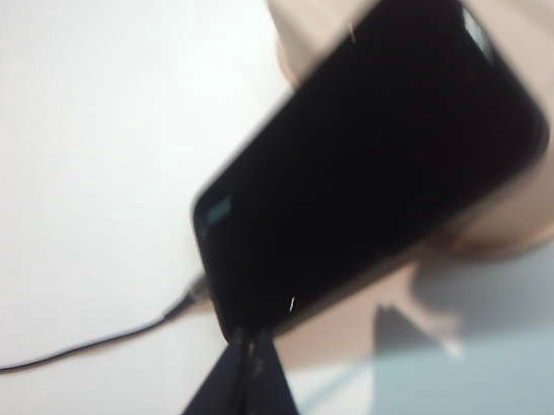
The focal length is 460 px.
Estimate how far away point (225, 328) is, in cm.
21.7
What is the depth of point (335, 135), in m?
0.179
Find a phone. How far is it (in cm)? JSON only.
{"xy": [412, 121], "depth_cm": 15.7}
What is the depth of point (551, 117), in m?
0.154
